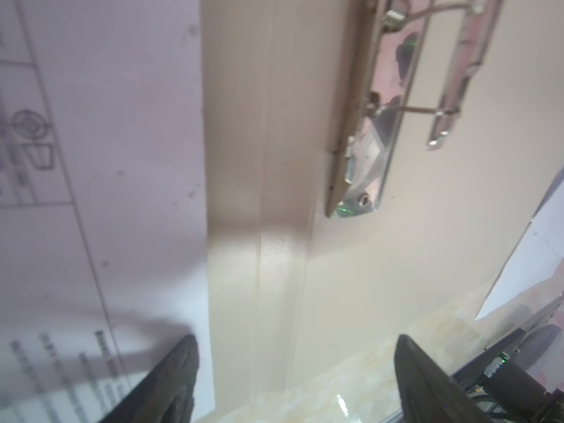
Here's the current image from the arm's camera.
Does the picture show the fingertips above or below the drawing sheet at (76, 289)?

below

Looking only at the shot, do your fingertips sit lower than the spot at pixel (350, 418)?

no

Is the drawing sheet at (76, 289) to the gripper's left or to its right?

left

